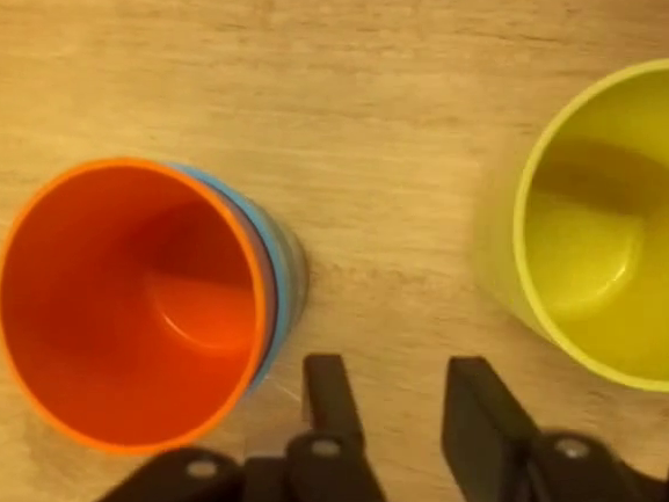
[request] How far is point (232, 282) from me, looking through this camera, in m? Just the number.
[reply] 0.305
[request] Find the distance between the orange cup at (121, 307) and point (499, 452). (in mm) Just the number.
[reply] 175
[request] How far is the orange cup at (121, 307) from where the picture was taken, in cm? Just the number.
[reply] 28.2
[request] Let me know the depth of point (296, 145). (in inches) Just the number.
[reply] 12.3
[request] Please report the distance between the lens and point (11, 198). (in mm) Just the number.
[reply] 332
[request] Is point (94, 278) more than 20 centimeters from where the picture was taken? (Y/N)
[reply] Y
